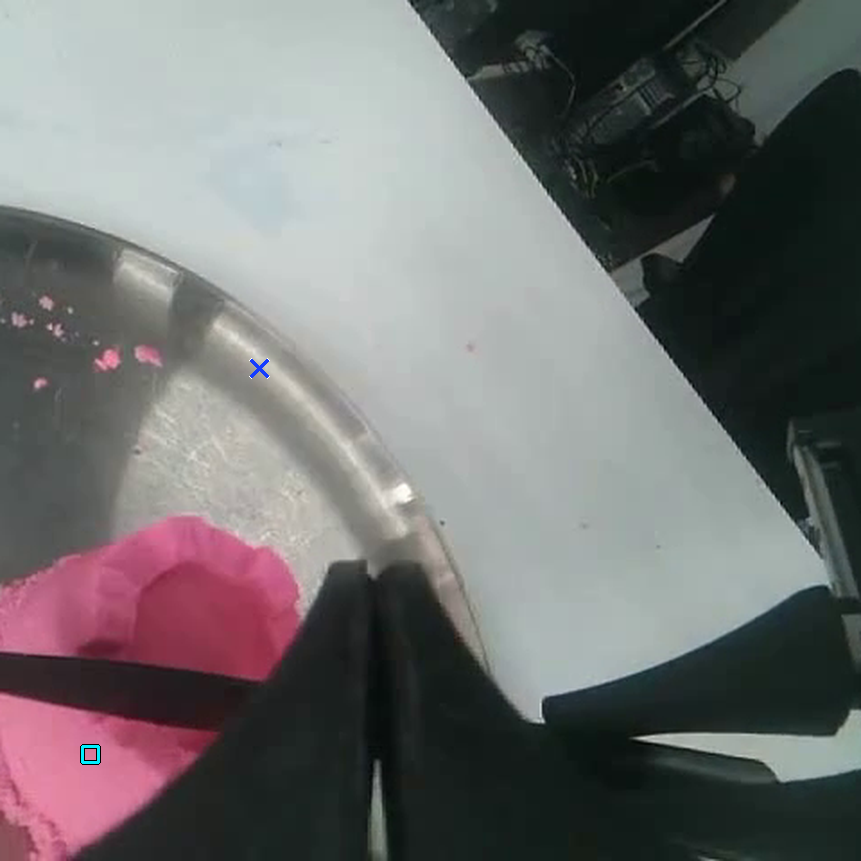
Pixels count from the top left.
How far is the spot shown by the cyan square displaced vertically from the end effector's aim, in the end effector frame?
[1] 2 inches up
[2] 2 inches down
2
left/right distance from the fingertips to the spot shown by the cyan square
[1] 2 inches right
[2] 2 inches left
2
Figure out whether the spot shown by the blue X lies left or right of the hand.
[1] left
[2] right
1
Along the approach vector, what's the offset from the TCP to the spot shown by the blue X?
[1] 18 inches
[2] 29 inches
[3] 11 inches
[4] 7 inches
4
